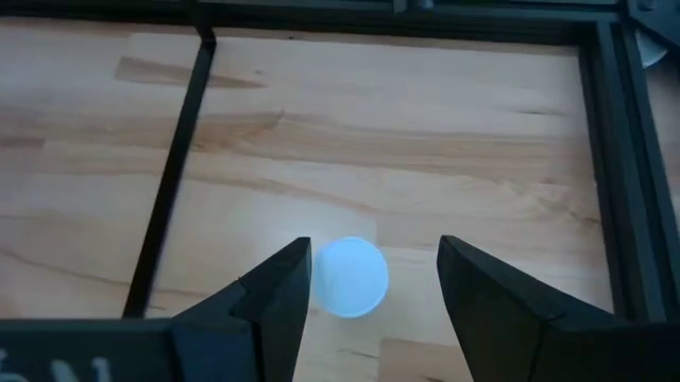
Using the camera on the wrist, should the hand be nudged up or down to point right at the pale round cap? Should be down.
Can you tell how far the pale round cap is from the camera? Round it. Approximately 4 inches.
